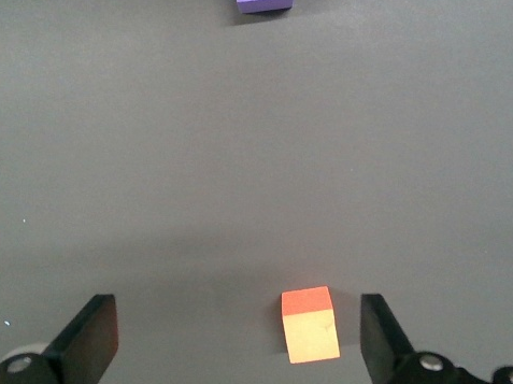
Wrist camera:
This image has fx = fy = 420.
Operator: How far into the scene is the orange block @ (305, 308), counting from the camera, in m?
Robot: Looks like 0.500 metres.
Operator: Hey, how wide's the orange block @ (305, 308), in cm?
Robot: 6.0 centimetres wide.
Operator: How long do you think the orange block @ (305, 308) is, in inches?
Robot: It comes to about 3.3 inches.
